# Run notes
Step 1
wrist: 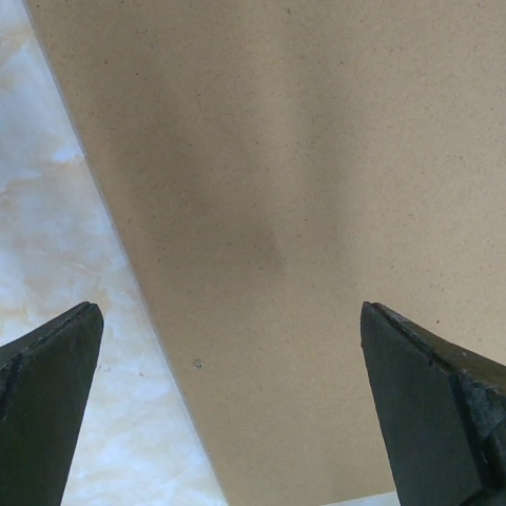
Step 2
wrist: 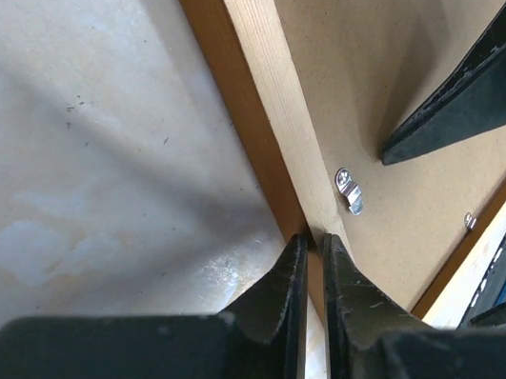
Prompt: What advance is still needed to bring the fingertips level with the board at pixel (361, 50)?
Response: Around 56 mm.

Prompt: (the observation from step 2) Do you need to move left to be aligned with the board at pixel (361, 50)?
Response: No.

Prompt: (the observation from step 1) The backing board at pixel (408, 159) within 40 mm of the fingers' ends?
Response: No.

